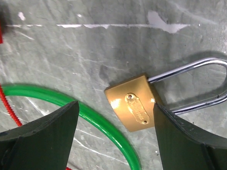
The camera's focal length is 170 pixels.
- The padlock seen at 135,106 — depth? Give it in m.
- 0.157m
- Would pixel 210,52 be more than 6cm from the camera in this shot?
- yes
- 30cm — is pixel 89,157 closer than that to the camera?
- yes
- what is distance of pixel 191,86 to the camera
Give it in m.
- 0.149m
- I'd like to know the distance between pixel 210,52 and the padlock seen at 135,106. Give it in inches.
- 3.1in
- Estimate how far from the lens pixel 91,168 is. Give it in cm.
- 25.7cm
